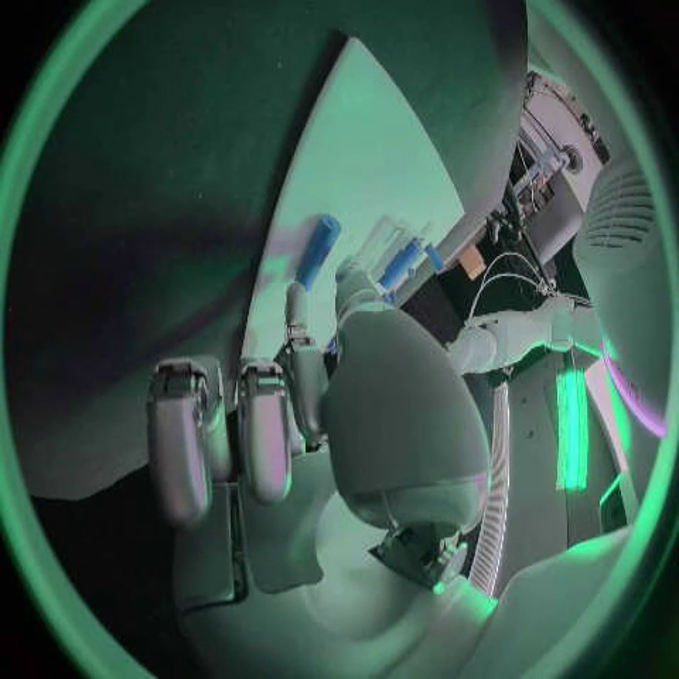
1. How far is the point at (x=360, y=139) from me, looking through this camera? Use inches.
3.2 inches
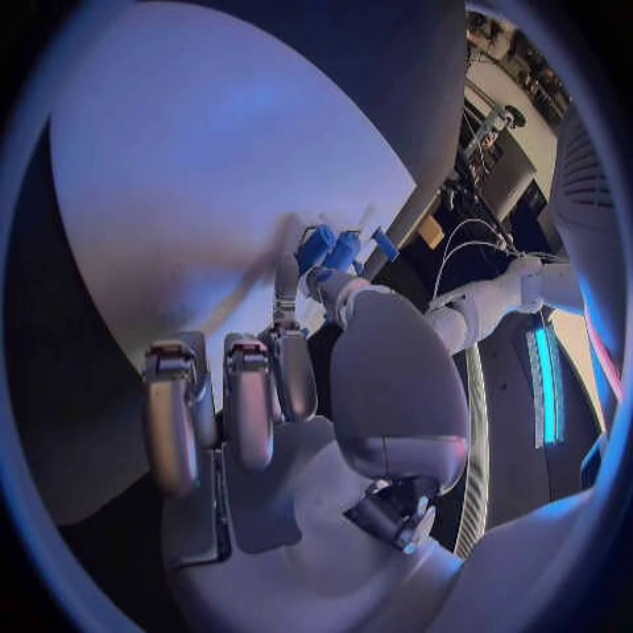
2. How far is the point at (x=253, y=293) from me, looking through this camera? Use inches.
5.4 inches
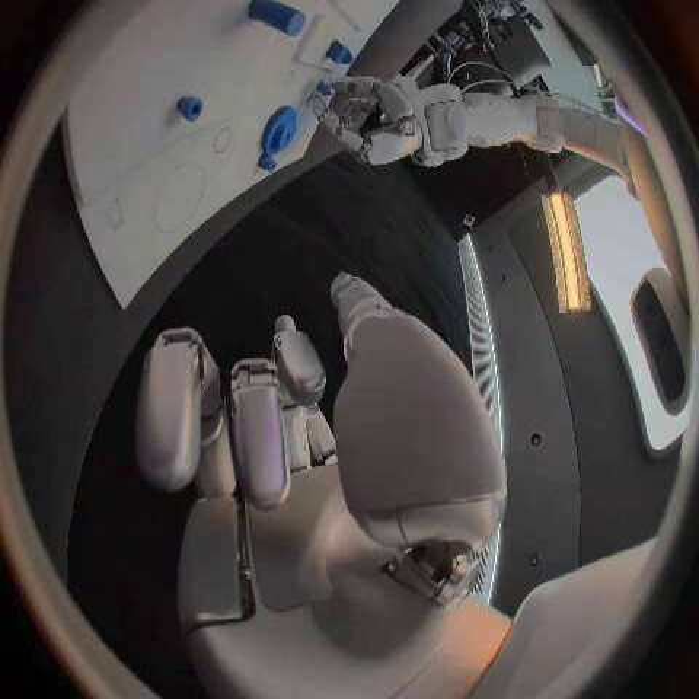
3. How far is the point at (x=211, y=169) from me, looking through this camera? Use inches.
5.9 inches
